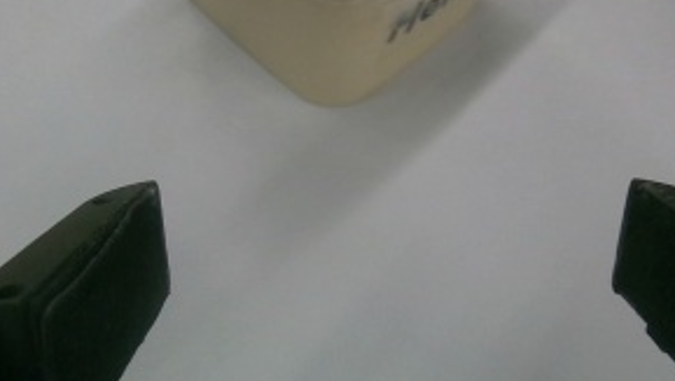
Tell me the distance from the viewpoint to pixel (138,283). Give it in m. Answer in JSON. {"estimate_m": 0.08}
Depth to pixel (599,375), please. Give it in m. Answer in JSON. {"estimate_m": 0.22}
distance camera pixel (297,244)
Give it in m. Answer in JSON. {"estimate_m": 0.23}
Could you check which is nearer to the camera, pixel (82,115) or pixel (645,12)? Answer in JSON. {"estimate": "pixel (82,115)"}
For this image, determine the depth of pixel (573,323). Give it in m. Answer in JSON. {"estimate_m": 0.23}
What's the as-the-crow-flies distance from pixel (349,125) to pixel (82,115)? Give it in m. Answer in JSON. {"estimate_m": 0.13}
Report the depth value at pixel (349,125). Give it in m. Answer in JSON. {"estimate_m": 0.26}
